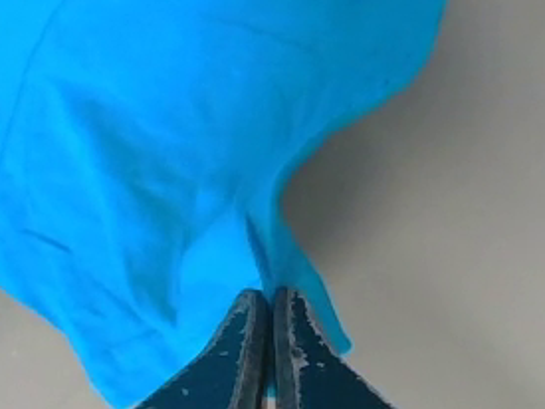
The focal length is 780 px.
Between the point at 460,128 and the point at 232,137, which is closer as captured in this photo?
the point at 460,128

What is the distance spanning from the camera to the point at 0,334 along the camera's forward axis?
0.957ft

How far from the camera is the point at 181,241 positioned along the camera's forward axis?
0.245 m

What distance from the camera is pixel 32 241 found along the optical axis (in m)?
0.264

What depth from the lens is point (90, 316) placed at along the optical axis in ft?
0.872

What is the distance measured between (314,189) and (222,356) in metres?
0.120

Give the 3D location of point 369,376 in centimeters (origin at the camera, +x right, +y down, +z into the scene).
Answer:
(3.0, 5.3, 24.2)

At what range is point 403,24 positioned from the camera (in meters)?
0.196

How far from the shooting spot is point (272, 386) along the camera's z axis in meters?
0.103

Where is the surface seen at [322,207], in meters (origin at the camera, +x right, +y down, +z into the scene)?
(0.014, 0.001, 0.226)

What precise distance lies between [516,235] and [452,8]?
0.063 m

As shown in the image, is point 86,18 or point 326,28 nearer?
point 326,28

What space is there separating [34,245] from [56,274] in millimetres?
12

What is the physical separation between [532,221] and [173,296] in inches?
4.49

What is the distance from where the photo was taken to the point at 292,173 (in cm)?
22.5

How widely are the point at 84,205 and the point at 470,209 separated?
12.2 centimetres

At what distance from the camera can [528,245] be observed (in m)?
0.209

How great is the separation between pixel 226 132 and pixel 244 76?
0.018 meters

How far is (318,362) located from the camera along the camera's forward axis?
10.6cm

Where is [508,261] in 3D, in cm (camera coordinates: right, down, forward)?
(6.5, 1.6, 21.3)

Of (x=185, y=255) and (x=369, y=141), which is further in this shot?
(x=185, y=255)
